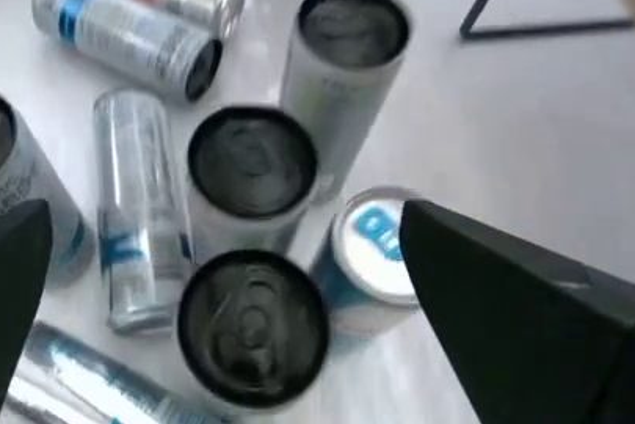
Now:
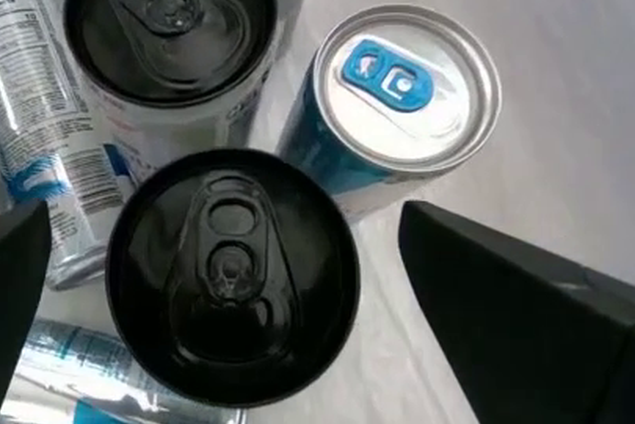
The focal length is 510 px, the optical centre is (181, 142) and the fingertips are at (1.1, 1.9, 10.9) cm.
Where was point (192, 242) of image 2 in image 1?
[235, 303]
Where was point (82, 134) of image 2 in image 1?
[166, 221]
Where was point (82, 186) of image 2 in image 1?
[157, 258]
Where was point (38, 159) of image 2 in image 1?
[130, 231]
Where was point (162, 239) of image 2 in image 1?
[211, 299]
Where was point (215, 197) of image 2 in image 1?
[253, 278]
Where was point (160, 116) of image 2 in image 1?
[231, 223]
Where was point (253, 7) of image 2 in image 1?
[304, 169]
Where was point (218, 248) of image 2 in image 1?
[248, 309]
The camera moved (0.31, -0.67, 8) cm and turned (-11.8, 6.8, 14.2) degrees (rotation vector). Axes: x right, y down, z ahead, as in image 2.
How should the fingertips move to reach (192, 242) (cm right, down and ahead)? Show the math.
Match in image 1: (235, 303)
Lens distortion: small
Corrected for the turn = (235, 303) rotated by (11.8, -6.8, -14.2) degrees = (197, 183)
Shift in y = 183 − 242 = -59 px
Pixels from centre = 183 − 142 = 41 px
Depth = (focal length × move down − pixels from centre × move ahead) / shift = (510 × (-0.67) − 41 × 8) / (-59) = (-341.7 − 328) / (-59) = -669.7 / (-59) = 11.4 cm
Right of the camera = (x − centre x) × depth / focal length = (192 − 181) × 11.4 / 510 = 0.2 cm
Down from the camera = (y − centre y) × depth / focal length = (242 − 142) × 11.4 / 510 = 2.2 cm
Offset = (right, down, depth) − fingertips = (0.2, 2.2, 11.4) − (1.1, 1.9, 10.9) = (-0.9, 0.3, 0.5) cm
Is that point where the fingertips would close? yes
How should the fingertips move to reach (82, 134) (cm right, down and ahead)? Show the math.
Match in image 1: (166, 221)
Lens distortion: small
Corrected for the turn = (166, 221) rotated by (11.8, -6.8, -14.2) degrees = (113, 125)
Shift in x = 113 − 82 = 31 px
Pixels from centre = 113 − 181 = -68 px
Depth = (focal length × move right − pixels from centre × move ahead) / shift = (510 × 0.31 − (-68) × 8) / 31 = (158.1 − (-544)) / 31 = 702.1 / 31 = 22.6 cm
Right of the camera = (x − centre x) × depth / focal length = (82 − 181) × 22.6 / 510 = -4.4 cm
Down from the camera = (y − centre y) × depth / focal length = (134 − 142) × 22.6 / 510 = -0.4 cm
Offset = (right, down, depth) − fingertips = (-4.4, -0.4, 22.6) − (1.1, 1.9, 10.9) = (-5.5, -2.3, 11.7) cm
Is that point where the fingertips would close? no
